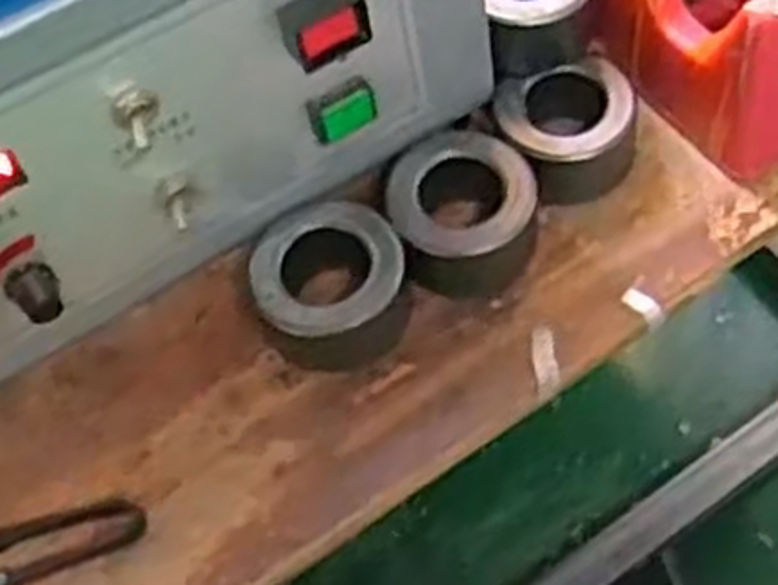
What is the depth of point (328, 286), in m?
0.48
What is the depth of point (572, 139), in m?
0.52
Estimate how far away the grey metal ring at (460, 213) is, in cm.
51.6
